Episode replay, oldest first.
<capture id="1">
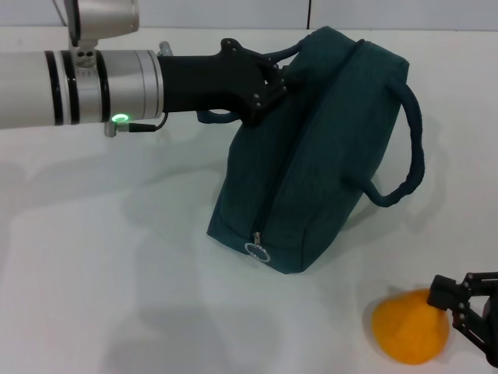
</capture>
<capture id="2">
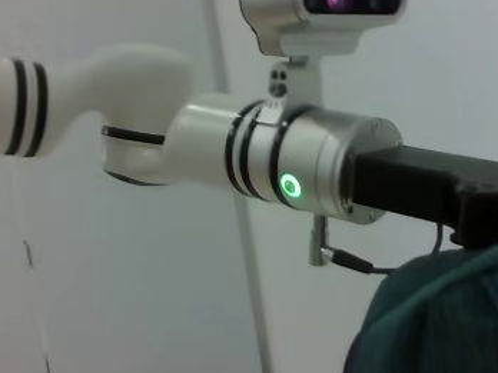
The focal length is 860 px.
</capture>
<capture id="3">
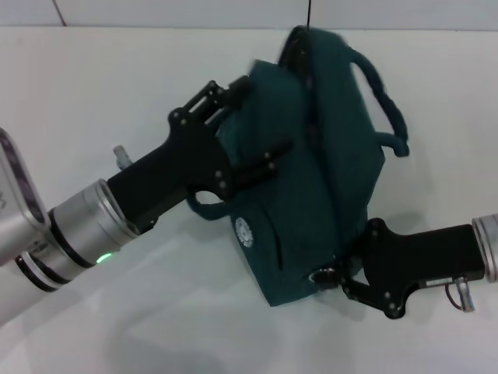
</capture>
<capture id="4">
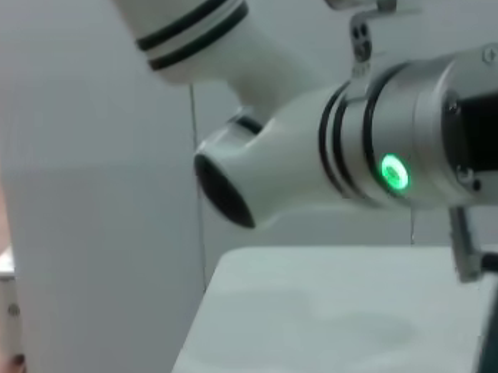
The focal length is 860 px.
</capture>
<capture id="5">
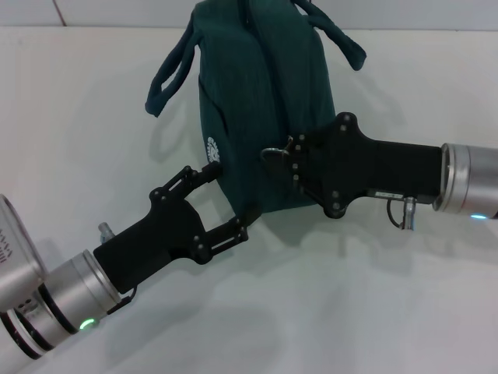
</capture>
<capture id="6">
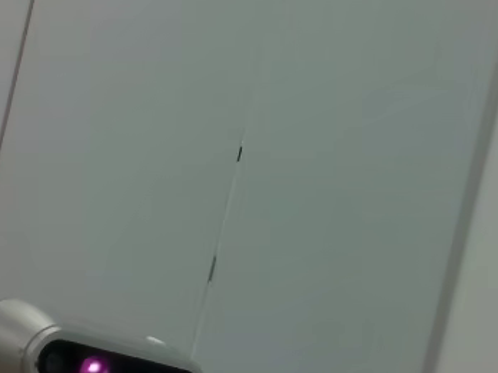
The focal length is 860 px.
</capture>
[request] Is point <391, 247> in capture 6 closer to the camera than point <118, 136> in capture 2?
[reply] nope
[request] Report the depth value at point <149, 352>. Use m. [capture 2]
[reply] 1.53
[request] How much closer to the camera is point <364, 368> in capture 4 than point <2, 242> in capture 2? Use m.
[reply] 0.97
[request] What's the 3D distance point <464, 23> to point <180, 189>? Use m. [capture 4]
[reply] 0.56
